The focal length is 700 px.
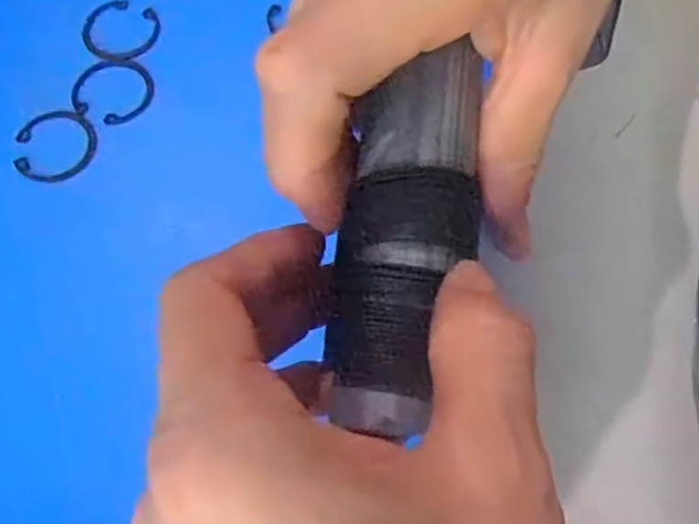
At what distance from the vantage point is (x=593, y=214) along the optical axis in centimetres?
30.5

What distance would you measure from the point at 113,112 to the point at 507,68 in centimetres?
20.8

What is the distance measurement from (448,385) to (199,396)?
0.046 metres

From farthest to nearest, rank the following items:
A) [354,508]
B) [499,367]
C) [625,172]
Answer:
[625,172], [499,367], [354,508]

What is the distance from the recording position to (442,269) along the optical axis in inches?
6.44

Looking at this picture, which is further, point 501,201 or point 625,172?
point 625,172

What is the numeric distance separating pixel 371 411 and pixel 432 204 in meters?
0.053

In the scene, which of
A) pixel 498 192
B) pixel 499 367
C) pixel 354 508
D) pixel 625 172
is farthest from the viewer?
pixel 625 172

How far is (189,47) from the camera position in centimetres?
33.5

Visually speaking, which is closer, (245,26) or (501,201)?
(501,201)

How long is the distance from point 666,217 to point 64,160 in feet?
0.873

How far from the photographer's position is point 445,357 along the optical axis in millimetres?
135

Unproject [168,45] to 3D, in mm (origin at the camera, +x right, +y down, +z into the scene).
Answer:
(-86, -103, 334)

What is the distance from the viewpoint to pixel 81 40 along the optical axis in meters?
0.340

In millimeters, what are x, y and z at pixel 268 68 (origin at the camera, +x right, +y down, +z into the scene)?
(-16, -38, 139)

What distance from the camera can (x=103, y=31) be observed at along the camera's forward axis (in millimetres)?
342

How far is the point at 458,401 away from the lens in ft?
0.418

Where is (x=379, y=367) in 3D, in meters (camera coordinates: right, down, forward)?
(0.007, 0.024, 0.158)

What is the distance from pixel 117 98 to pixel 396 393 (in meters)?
0.228

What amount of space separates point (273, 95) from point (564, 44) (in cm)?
7.7

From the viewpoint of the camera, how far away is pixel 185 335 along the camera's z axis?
0.130 meters

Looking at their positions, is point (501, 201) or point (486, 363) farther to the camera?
point (501, 201)

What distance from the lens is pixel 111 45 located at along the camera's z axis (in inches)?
13.31
